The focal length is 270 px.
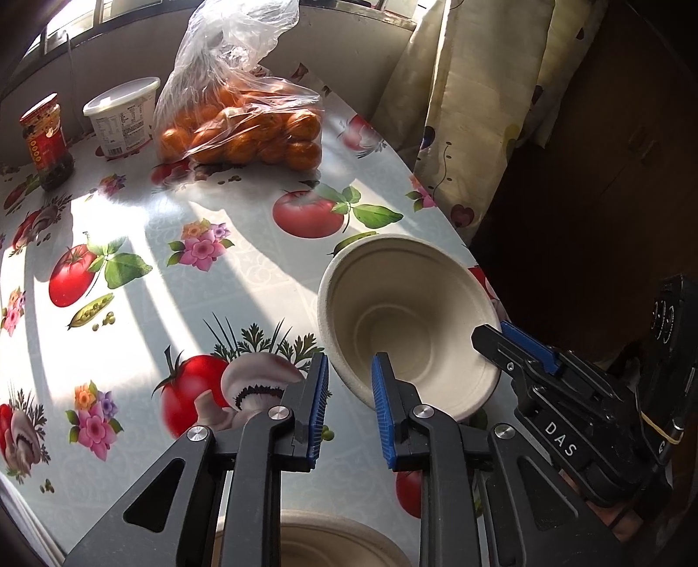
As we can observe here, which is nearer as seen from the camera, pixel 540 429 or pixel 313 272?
pixel 540 429

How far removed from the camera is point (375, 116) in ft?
1.751

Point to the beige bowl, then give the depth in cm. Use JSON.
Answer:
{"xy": [410, 322], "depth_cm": 20.0}

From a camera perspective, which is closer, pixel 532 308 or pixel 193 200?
pixel 193 200

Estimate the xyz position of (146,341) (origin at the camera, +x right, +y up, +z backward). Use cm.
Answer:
(-14.3, -3.5, -14.9)

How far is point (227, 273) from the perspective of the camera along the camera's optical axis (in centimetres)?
19.4

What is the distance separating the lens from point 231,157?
24.6 cm

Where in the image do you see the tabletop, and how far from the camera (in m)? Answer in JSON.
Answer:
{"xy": [131, 227], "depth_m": 0.187}

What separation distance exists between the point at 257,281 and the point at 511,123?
419 mm

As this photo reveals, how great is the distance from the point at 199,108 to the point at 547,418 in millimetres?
386

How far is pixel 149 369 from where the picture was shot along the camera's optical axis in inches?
5.56

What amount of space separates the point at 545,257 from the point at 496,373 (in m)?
0.784

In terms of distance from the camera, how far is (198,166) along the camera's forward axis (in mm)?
247

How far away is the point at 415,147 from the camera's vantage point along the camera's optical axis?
0.535m

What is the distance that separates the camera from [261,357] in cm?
17.0

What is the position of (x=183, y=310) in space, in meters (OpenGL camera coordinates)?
(-0.119, -0.013, -0.170)

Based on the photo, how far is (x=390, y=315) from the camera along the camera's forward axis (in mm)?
199

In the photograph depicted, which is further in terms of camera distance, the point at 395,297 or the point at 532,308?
the point at 532,308

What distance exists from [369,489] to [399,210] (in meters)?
0.260
